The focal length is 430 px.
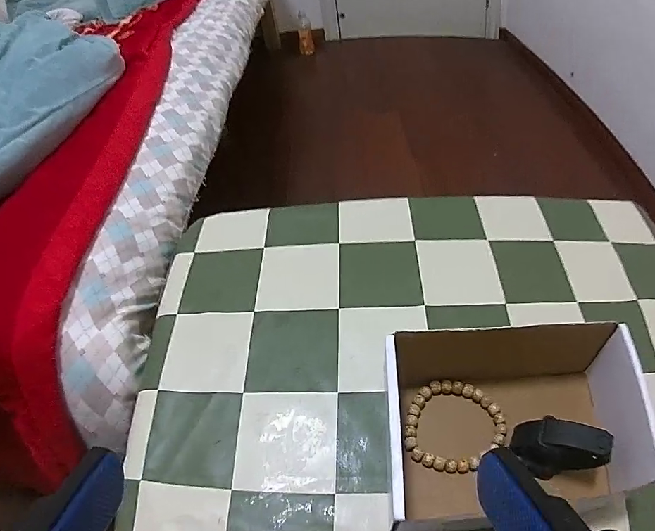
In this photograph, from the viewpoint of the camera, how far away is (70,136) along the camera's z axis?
0.59 m

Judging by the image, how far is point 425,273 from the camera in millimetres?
396

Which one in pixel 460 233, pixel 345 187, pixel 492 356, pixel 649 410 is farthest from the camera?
pixel 345 187

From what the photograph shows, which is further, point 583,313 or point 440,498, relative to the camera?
point 583,313

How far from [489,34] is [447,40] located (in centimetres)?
26.0

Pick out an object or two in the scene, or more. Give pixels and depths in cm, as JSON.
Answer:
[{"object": "green-checked worktop", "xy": [295, 283], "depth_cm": 40.2}, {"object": "bed", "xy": [154, 164], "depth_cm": 55.9}, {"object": "dark wooden floor", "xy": [401, 129], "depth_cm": 140.9}]

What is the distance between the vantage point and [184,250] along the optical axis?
17.63 inches

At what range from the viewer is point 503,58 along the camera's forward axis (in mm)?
1855

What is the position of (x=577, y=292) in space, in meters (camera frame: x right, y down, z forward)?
(0.241, 0.019, 0.368)

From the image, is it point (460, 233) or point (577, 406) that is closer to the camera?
point (577, 406)

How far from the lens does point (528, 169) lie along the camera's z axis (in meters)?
1.23

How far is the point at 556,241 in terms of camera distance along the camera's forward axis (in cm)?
41.3

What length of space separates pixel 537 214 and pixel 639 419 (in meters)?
0.27

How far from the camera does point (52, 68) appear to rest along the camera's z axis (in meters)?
0.59

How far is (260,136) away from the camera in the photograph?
57.12 inches

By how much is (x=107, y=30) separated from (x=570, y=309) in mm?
1626

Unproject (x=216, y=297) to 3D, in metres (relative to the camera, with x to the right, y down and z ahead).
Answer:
(-0.104, 0.030, 0.398)

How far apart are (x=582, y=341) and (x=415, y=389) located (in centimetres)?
13.6
